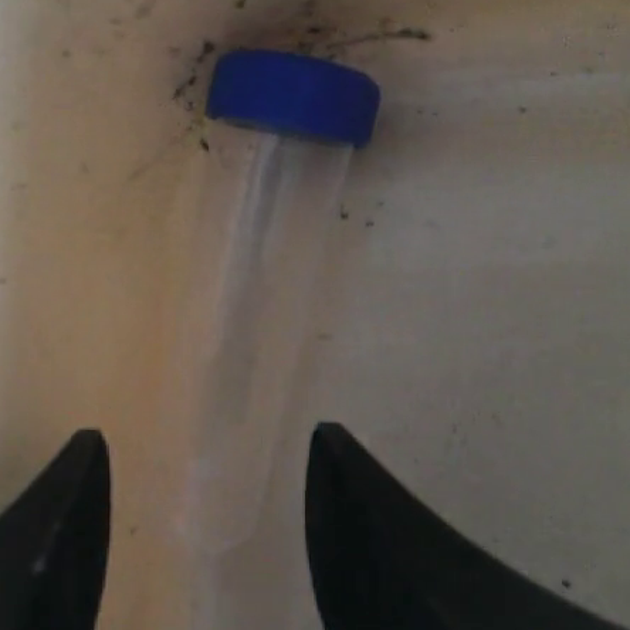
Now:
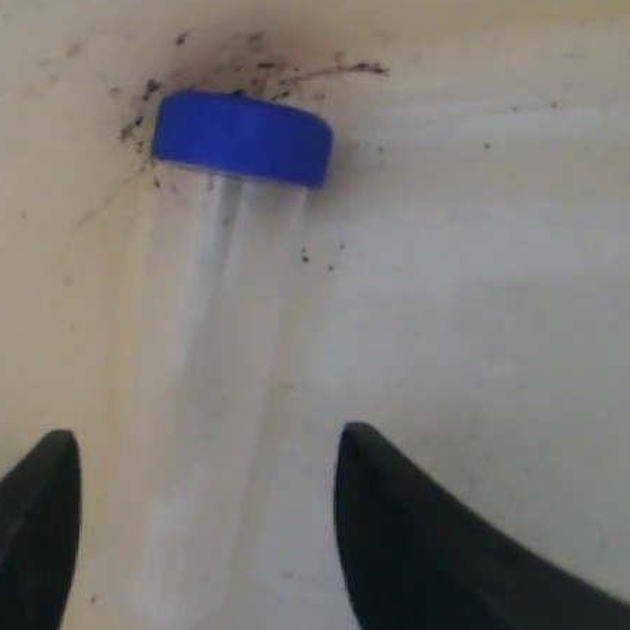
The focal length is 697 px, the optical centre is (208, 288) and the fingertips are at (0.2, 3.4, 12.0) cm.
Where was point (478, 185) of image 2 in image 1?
[511, 151]
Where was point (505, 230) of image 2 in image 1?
[535, 194]
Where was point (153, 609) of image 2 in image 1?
[189, 539]
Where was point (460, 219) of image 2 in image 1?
[492, 183]
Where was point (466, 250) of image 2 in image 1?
[497, 213]
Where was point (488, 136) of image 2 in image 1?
[524, 101]
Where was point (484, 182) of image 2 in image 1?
[517, 148]
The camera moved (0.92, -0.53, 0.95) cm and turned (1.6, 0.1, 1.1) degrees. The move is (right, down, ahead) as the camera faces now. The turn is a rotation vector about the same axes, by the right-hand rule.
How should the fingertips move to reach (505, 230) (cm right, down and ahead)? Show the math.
Same point in image 1: (535, 194)
Lens distortion: small
Without the rotation = (535, 194) rotated by (-1.6, -0.1, -1.1) degrees = (531, 208)
Parallax in x = 531 - 505 = 26 px
Pixels from centre = 531 - 208 = 323 px
Depth = (focal length * move right - pixels from centre * move ahead) / parallax = (697 * 0.92 - 323 * 0.95) / 26 = (641.24 - 306.85) / 26 = 334.39 / 26 = 12.9 cm
Right of the camera = (x - centre x) * depth / focal length = (505 - 208) * 12.9 / 697 = 5.5 cm
Down from the camera = (y - centre y) * depth / focal length = (230 - 288) * 12.9 / 697 = -1.1 cm
From the fingertips = (right, down, depth) - fingertips = (5.5, -1.1, 12.9) - (0.2, 3.4, 12.0) = (5.3, -4.5, 0.9) cm
Between the fingers? no
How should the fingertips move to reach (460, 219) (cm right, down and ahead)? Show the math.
Same point in image 1: (492, 183)
Lens distortion: small
Without the rotation = (492, 183) rotated by (-1.6, -0.1, -1.1) degrees = (488, 198)
Parallax in x = 488 - 460 = 28 px
Pixels from centre = 488 - 208 = 280 px
Depth = (focal length * move right - pixels from centre * move ahead) / parallax = (697 * 0.92 - 280 * 0.95) / 28 = (641.24 - 266) / 28 = 375.24 / 28 = 13.4 cm
Right of the camera = (x - centre x) * depth / focal length = (460 - 208) * 13.4 / 697 = 4.8 cm
Down from the camera = (y - centre y) * depth / focal length = (219 - 288) * 13.4 / 697 = -1.3 cm
From the fingertips = (right, down, depth) - fingertips = (4.8, -1.3, 13.4) - (0.2, 3.4, 12.0) = (4.6, -4.7, 1.4) cm
Between the fingers? no
